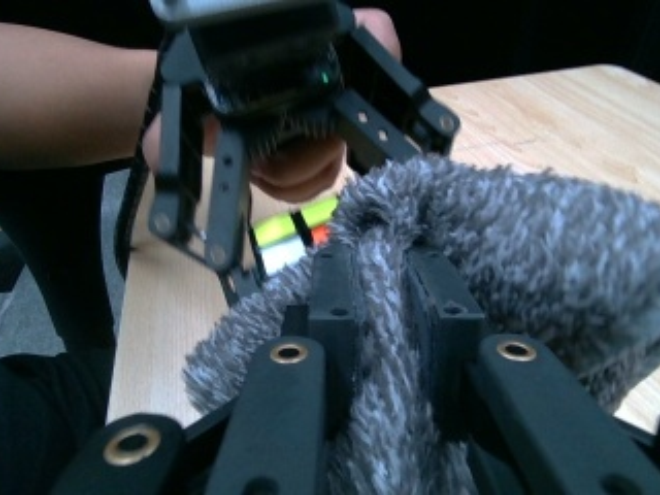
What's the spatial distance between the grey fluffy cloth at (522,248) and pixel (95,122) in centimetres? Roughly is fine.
29 centimetres
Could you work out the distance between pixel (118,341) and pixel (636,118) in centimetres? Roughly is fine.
52 centimetres
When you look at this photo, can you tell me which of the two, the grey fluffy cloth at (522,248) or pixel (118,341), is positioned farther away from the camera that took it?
Pixel (118,341)
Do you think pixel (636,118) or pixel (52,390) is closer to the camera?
Pixel (52,390)
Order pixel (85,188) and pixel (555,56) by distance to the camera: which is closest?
Pixel (85,188)
